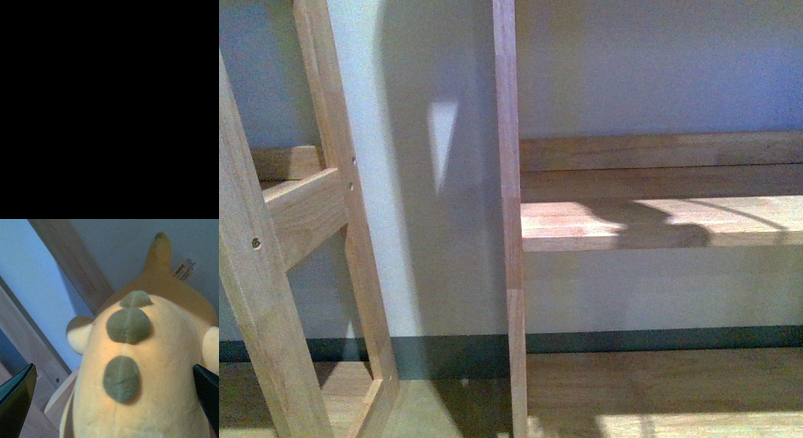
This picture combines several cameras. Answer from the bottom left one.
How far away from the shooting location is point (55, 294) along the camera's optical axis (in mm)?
424

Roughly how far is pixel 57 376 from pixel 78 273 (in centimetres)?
31.6

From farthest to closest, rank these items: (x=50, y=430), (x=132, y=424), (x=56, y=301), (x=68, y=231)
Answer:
(x=56, y=301) > (x=68, y=231) > (x=50, y=430) > (x=132, y=424)

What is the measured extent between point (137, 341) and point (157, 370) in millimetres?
15

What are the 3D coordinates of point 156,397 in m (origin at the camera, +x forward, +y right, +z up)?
(0.076, 0.019, -0.029)

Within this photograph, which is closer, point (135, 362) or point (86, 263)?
point (135, 362)

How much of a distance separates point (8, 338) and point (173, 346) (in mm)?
448

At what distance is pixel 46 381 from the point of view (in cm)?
46.9

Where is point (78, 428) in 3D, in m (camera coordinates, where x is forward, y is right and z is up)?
(0.079, -0.014, -0.045)

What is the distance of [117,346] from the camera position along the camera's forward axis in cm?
8.2

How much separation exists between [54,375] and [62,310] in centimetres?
18.5

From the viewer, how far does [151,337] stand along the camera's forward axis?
8.6 cm

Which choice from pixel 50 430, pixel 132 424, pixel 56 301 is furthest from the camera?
pixel 56 301

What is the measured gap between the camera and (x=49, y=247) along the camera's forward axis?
0.893ft

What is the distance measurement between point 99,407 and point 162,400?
0.03 meters

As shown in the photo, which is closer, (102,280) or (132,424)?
(132,424)

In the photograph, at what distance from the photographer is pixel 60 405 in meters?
0.20

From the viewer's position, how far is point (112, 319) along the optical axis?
8.9 centimetres

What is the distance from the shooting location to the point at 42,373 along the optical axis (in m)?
0.47

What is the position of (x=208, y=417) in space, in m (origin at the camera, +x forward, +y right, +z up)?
(0.089, 0.048, -0.043)

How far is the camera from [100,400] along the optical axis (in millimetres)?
75

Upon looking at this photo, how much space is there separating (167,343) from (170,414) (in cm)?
3.2
